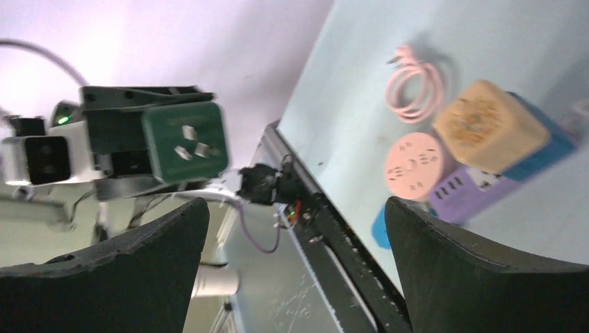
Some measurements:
1. With equal real widths, which would appear wider in the image: the purple power strip or the beige plug cube at (492, 133)? Return JSON.
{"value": "the beige plug cube"}
2. If the image is revealed gradually from the bottom up, which of the beige plug cube at (492, 133) or the purple power strip appears last? Return JSON.
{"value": "the beige plug cube"}
3. A horizontal line sweeps up the photo from the bottom edge. Which of the purple power strip or the beige plug cube at (492, 133) does it touch first? Return JSON.
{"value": "the purple power strip"}
4. Relative to the pink round socket, does the beige plug cube at (492, 133) belong to the foreground or the background of the shot? Return JSON.
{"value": "the foreground"}
